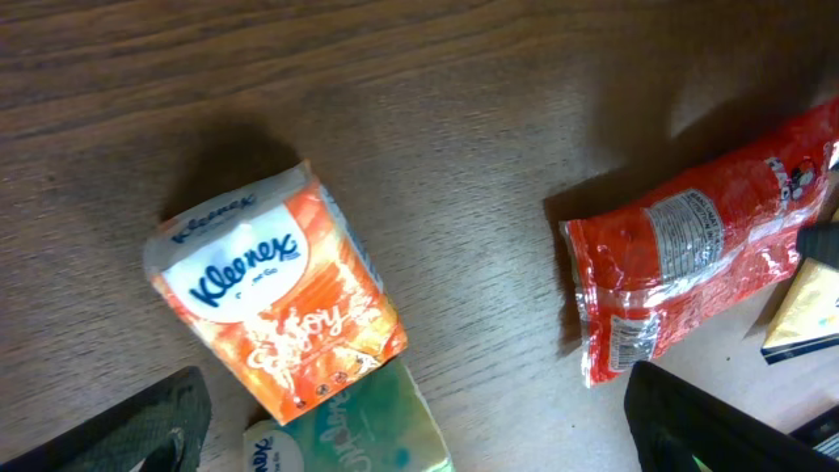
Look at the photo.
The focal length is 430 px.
Question: Sliding the barcode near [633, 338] straight sideways out of the frame, which way is the longer trip, left or right?
Answer: left

Question: Which of the barcode or the red crinkly plastic packet near [677, 255] sits with a smaller gap to the image's upper border?
Answer: the red crinkly plastic packet

Question: Is the gripper's horizontal pixel coordinate larger or smaller than the barcode's, when x is measured from the left edge of the camera image?
Answer: smaller

